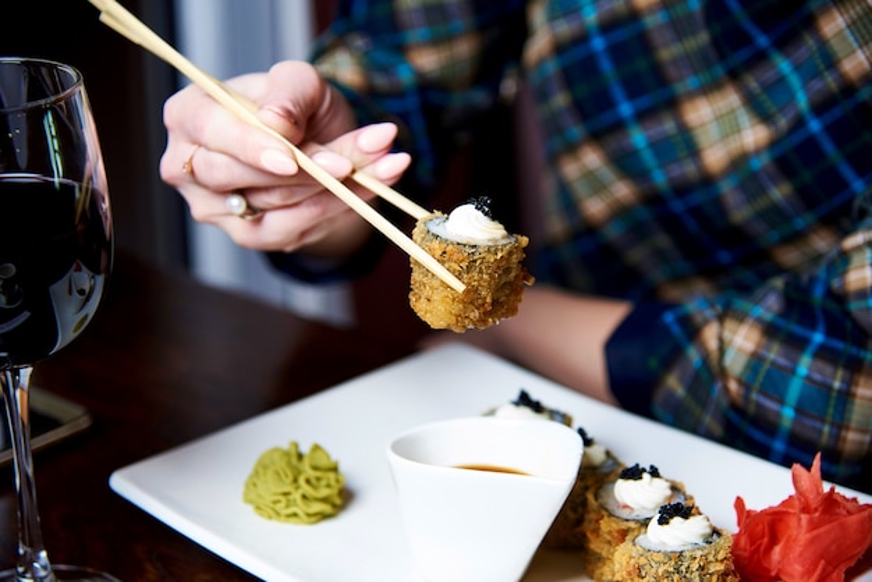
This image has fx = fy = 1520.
how big is the white cream topping seen at (470, 227) lengthwise
27 mm

Width of the sushi roll seen at (470, 265) greater than 60 mm? (yes/no)
No

The sushi roll seen at (470, 265) and the green wasabi paste seen at (296, 485): distance?
122 mm

Can the hand, opened 20 mm, get around the green wasabi paste? (yes/no)
No

